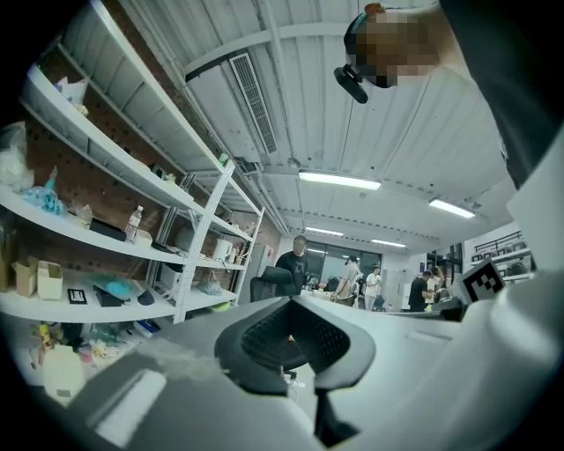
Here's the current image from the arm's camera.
Q1. Give me the range from the camera to the spot at [255, 107]. Give it in feet. Return JSON.
A1. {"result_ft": 3.6}

Q2. camera to the spot at [315, 294] distance pls
Give it in feet. Return JSON.
A2. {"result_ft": 7.8}

Q3. how far away is the spot at [345, 114] from the camera in this shot
Give it in feet. Return JSON.
A3. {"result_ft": 3.8}

Q4. Give the depth of the spot at [288, 156] relative to the camera. Give it in feet. Return JSON.
A4. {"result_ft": 6.6}

